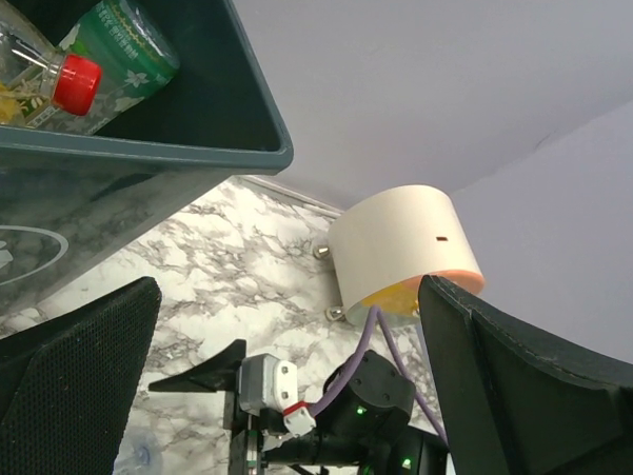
Would you disagree or agree with calling it a mistake to say the green bottle seen at (x=114, y=37) is right of the gripper from the camera's view?
a) disagree
b) agree
b)
I want to add a text label beside the red cap seen at (x=80, y=72) on its side facing the gripper. Should it go to the right or left of the red cap seen at (x=80, y=72)?
a) right
b) left
a)
Which edge of the green bottle seen at (x=114, y=37), right or left as the camera sees it, should a person grab to hold it at the end farthest from the gripper?
a) right
b) left
b)
In a sideways sweep starting at the far right edge of the camera view, does the gripper line up with the red cap seen at (x=80, y=72) before or after its current spot?
a) before
b) after
b)
